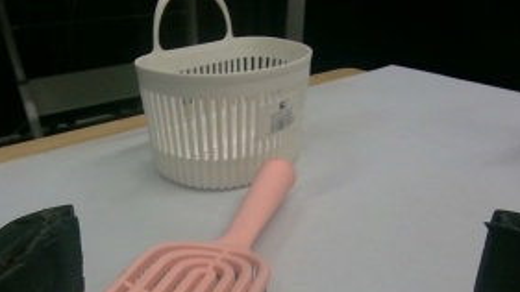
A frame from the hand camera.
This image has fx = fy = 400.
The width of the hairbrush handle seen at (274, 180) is 2.3 centimeters.
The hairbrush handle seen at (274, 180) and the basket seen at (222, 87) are 7.8 centimeters apart.
